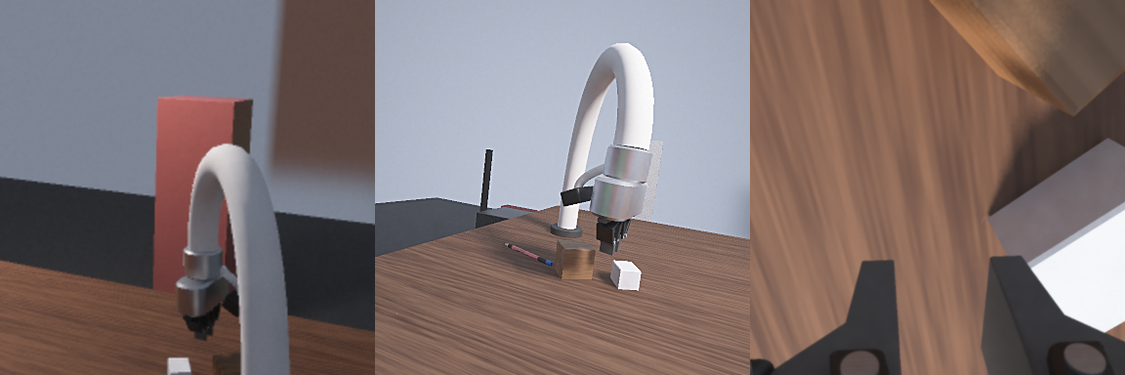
remaining stroke from the jaw tips to the block at (1106, 236): 0.033 meters
L/R of the block at (1106, 236) w.r.t. gripper: Right
